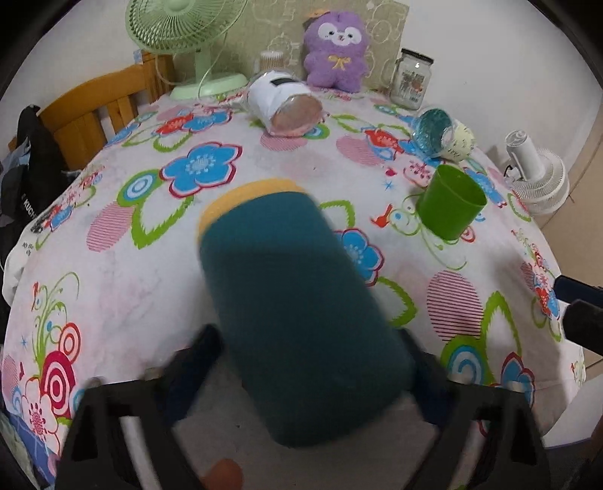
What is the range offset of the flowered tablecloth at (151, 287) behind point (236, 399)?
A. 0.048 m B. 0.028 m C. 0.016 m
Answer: B. 0.028 m
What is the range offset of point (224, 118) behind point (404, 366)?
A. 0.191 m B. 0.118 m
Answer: A. 0.191 m
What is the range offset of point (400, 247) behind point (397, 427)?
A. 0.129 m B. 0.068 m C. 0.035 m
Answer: B. 0.068 m
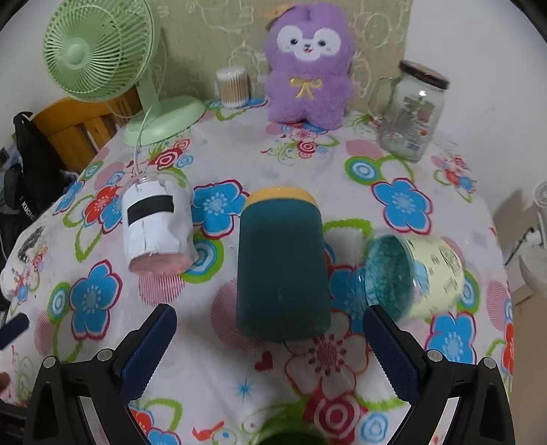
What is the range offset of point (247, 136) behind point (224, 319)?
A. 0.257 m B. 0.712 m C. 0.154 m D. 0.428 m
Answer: C. 0.154 m
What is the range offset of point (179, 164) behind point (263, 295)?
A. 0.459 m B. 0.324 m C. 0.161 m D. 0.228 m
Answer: C. 0.161 m
